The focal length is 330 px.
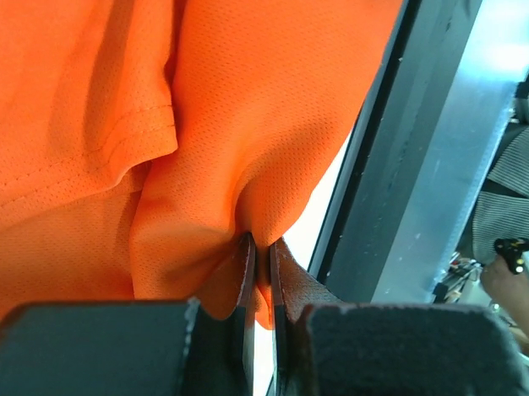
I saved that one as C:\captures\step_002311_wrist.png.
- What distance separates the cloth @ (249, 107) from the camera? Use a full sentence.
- The camera sees the cloth @ (249, 107) at a depth of 0.108 m.
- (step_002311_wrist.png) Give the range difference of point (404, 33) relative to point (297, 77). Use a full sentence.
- Subtracting the depth of point (297, 77) from that of point (404, 33) gives 0.149 m.
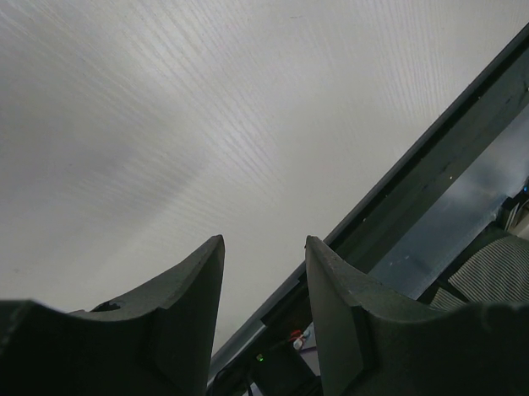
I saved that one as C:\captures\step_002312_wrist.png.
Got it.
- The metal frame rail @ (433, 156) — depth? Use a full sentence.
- The camera's distance to the metal frame rail @ (433, 156) comes out to 0.393 m.
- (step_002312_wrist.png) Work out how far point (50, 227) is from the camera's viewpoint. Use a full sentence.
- Point (50, 227) has a depth from the camera of 0.167 m.
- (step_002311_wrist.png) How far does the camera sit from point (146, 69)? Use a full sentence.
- Judging by eye, point (146, 69) is 0.104 m from the camera.
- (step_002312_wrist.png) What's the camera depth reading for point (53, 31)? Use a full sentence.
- Relative to the camera, point (53, 31) sits at a depth of 0.124 m.
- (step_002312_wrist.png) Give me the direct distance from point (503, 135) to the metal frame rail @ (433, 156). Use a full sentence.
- From point (503, 135) to the metal frame rail @ (433, 156) it is 0.189 m.
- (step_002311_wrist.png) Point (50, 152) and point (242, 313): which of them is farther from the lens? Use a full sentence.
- Of point (50, 152) and point (242, 313), the one farther from the camera is point (50, 152).
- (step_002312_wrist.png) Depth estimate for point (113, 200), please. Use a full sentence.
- The camera's distance to point (113, 200) comes out to 0.179 m.
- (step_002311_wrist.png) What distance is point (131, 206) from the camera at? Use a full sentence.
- The camera depth at point (131, 206) is 0.130 m.
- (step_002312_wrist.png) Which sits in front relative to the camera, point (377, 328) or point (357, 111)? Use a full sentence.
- Checking point (377, 328) against point (357, 111), the one with less depth is point (377, 328).
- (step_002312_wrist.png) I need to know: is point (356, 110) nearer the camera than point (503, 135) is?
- Yes.
